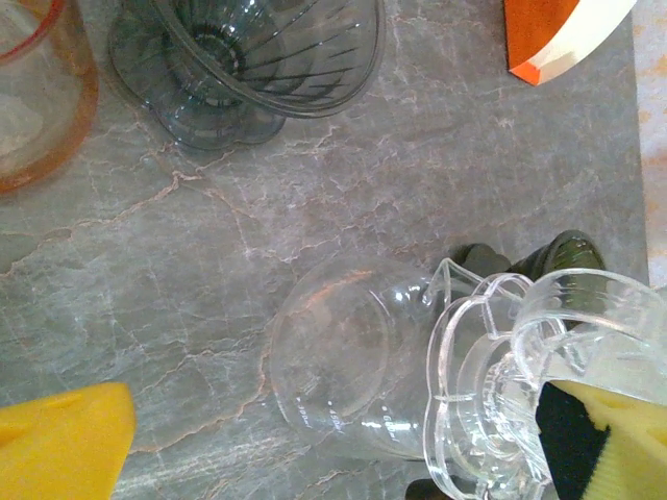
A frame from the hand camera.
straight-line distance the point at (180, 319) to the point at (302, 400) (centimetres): 8.8
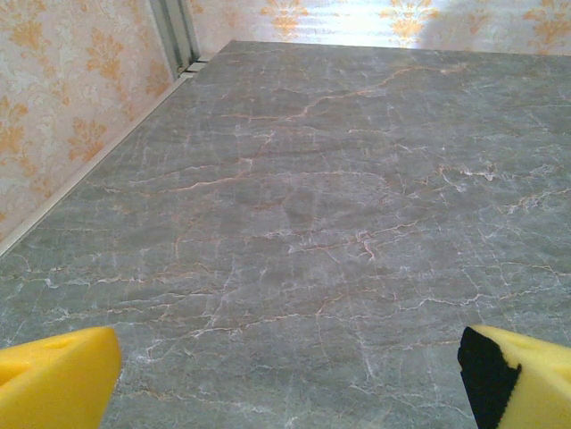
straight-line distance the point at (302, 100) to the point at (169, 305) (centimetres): 23.1
